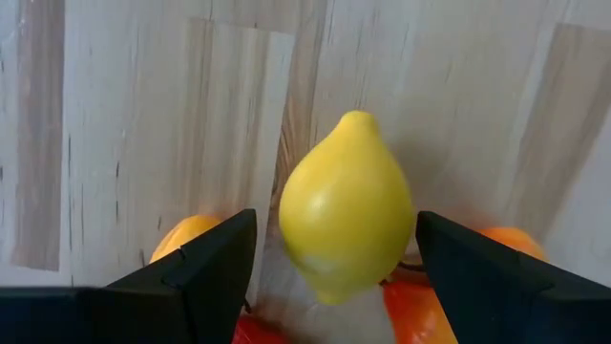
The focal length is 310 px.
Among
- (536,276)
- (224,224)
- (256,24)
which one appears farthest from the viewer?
(256,24)

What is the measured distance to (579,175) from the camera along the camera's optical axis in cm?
12.5

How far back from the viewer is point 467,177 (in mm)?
126

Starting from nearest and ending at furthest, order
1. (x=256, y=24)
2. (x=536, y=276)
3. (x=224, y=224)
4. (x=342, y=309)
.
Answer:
(x=536, y=276) → (x=224, y=224) → (x=256, y=24) → (x=342, y=309)

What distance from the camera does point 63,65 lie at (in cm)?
12.1

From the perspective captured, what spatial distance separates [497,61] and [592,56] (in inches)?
1.39

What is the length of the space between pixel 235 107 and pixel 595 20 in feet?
0.457

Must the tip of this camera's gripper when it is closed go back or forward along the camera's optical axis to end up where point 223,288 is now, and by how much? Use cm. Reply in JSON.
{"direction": "back", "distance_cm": 3.2}

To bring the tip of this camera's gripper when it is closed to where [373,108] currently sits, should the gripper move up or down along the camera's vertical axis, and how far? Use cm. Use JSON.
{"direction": "up", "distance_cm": 4.5}

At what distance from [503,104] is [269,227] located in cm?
10.6

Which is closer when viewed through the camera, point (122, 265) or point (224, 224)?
point (224, 224)

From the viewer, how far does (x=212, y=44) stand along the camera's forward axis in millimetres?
119

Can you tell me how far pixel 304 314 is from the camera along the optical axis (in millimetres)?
138

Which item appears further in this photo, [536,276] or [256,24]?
[256,24]

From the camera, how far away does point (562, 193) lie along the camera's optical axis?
0.126 metres

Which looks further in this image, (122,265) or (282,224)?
(122,265)

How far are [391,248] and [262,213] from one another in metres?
0.057

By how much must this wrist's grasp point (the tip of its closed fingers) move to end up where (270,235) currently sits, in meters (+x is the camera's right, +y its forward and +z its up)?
(-0.026, 0.023, -0.007)

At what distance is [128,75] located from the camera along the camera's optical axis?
12.1cm

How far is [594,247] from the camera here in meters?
0.130

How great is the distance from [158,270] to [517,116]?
135 mm

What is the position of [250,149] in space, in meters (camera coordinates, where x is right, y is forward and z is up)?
(-0.023, 0.126, 0.010)

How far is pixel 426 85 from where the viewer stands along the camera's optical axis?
0.120 m

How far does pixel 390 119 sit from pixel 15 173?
6.23 inches

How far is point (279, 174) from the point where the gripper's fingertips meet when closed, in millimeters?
34

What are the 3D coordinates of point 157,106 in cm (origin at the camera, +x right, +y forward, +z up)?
(-6.0, 12.3, 2.7)

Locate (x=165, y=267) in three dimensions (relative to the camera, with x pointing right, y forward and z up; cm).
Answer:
(-3.0, 6.6, -2.0)
